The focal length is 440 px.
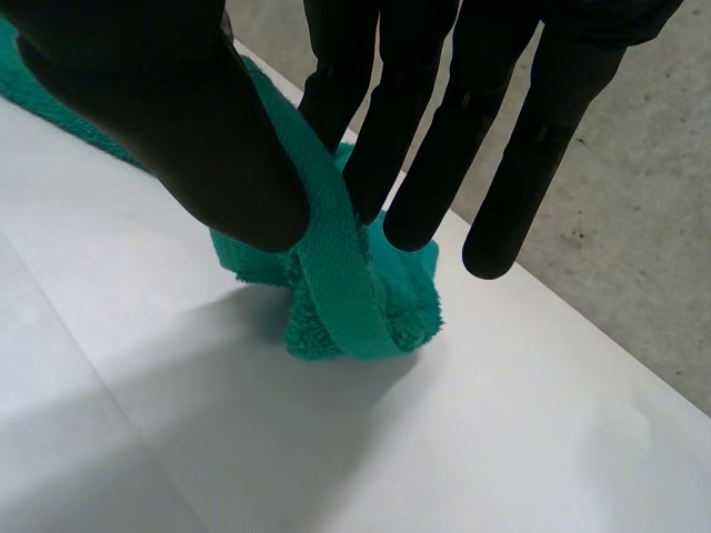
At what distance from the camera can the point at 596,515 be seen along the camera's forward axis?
234 mm

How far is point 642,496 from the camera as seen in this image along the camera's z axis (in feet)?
0.904

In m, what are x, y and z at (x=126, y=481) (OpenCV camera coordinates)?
(-0.067, 0.065, 0.129)

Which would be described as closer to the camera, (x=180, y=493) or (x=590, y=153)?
(x=180, y=493)

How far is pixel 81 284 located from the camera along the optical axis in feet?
0.577

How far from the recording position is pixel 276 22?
0.757 metres

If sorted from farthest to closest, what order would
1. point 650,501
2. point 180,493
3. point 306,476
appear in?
point 650,501, point 306,476, point 180,493

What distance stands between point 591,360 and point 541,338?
0.244ft

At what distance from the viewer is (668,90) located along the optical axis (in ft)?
1.594

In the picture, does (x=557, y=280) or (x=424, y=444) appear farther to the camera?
(x=557, y=280)

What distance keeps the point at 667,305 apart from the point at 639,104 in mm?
238

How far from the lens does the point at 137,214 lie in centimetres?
23.4

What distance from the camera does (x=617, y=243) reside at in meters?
0.533

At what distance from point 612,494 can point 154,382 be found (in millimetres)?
265

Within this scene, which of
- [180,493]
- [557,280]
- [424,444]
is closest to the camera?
[180,493]

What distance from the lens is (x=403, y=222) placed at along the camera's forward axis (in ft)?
0.444

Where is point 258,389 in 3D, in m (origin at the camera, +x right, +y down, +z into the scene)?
(-0.039, 0.052, 0.181)

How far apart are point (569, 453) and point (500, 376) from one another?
0.060 meters

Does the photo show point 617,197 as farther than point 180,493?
Yes

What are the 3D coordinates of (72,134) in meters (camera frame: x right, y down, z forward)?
(-0.170, -0.078, 0.265)

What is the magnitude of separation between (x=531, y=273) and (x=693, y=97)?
26.3 cm

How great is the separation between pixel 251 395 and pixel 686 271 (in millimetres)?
538

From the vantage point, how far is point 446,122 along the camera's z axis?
5.09 inches
